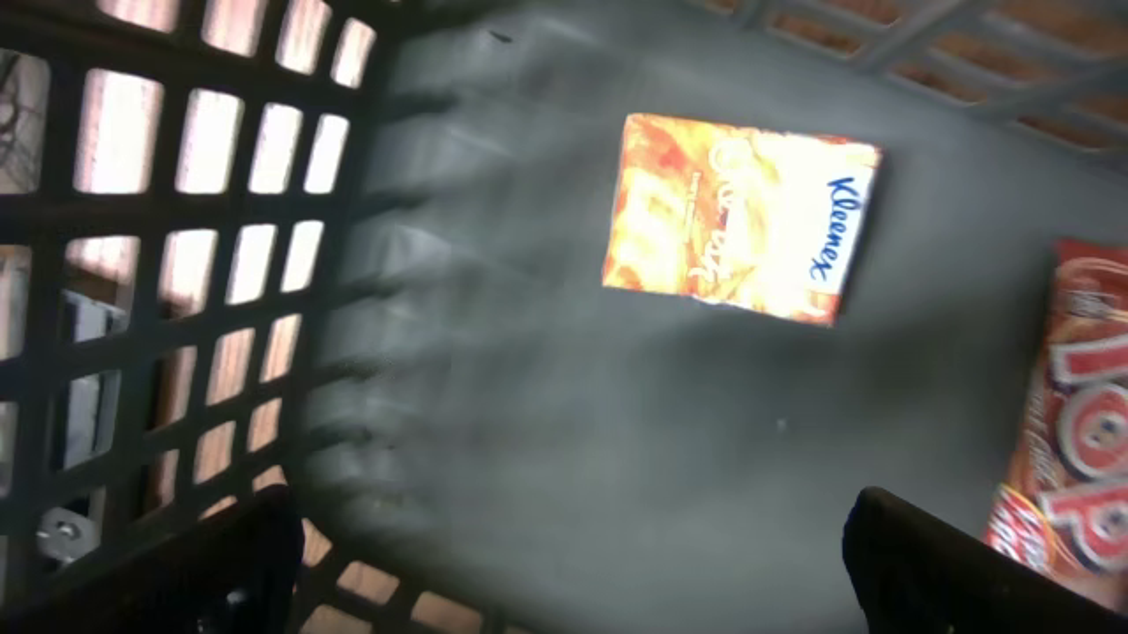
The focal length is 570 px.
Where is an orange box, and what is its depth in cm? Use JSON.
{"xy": [742, 199], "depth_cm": 16.4}
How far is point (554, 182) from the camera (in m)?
0.199
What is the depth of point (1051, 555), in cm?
19.1
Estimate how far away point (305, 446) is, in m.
0.232
